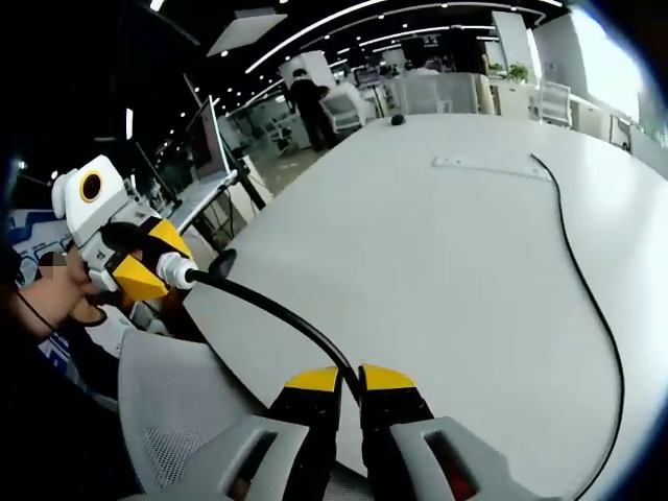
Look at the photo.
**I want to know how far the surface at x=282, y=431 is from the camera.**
47 millimeters

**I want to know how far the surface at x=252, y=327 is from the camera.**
323 millimeters

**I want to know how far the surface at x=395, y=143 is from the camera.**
654 millimeters

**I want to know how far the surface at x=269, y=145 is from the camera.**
4249 millimeters

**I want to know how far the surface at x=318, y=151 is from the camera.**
3329 millimeters

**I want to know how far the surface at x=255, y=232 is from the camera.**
543 millimeters

